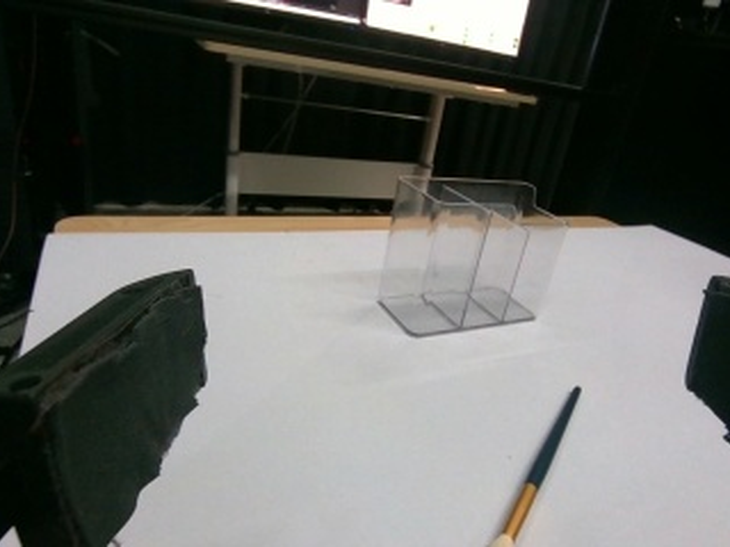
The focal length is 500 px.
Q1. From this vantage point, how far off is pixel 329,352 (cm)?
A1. Estimated at 32.4 cm.

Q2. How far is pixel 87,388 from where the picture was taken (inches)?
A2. Approximately 2.4 in.

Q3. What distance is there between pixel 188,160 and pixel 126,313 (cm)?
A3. The distance is about 214.7 cm.

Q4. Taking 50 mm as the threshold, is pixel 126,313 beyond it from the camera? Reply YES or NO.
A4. YES.

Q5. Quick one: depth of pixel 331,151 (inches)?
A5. Close to 84.8 in.

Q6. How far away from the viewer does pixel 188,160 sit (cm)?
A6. I'd estimate 205.7 cm.

